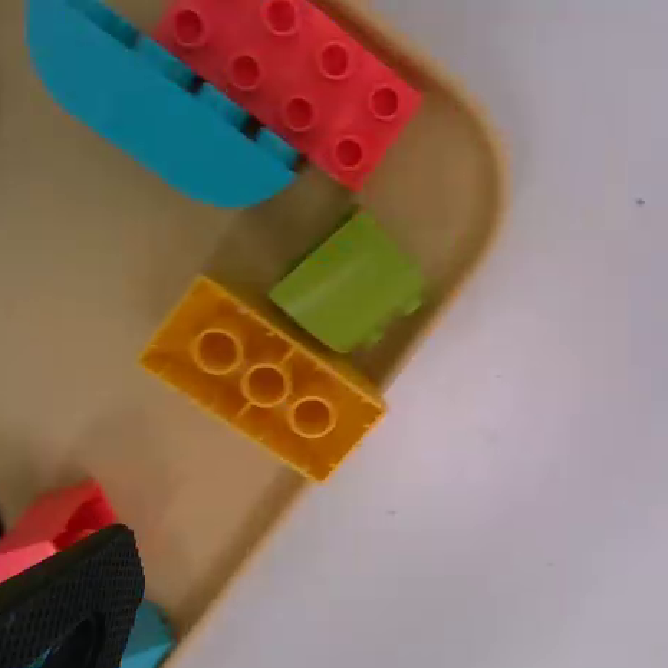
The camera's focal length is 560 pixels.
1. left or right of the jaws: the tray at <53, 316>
My answer: left.
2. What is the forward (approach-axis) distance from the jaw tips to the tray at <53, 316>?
The tray at <53, 316>: 3.4 inches.
